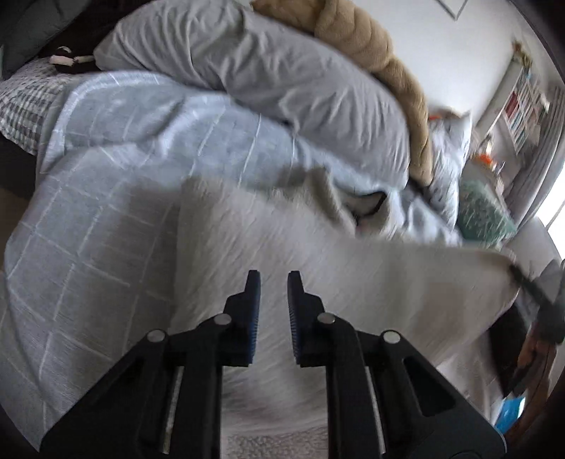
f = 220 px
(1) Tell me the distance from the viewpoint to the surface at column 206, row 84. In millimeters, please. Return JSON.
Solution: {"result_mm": 354}
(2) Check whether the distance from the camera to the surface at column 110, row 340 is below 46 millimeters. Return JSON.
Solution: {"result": false}
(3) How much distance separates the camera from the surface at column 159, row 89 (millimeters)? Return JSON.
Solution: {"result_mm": 309}
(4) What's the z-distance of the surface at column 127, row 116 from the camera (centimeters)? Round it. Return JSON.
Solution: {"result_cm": 25}
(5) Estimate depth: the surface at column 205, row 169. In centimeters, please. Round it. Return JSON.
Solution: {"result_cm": 28}
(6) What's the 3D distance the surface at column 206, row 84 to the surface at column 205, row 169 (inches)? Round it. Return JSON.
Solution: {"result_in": 9}
